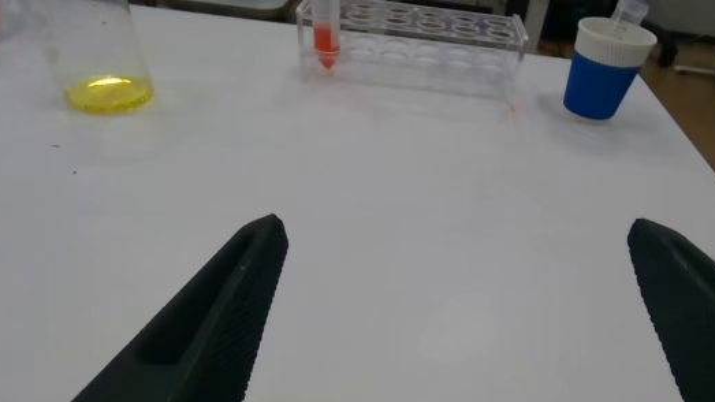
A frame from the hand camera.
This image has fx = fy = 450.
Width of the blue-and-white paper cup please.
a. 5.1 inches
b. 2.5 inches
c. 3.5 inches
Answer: b. 2.5 inches
